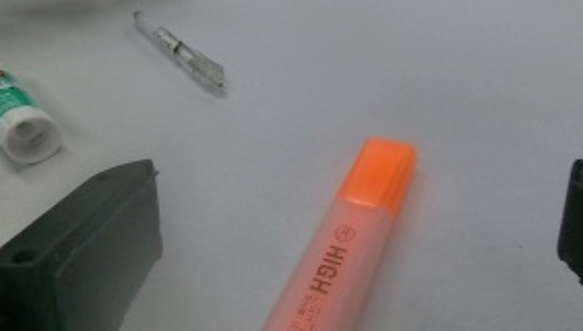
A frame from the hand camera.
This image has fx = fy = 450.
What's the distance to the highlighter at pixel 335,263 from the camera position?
0.147 meters

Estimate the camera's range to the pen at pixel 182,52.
0.285 meters

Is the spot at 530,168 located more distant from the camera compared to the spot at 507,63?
no

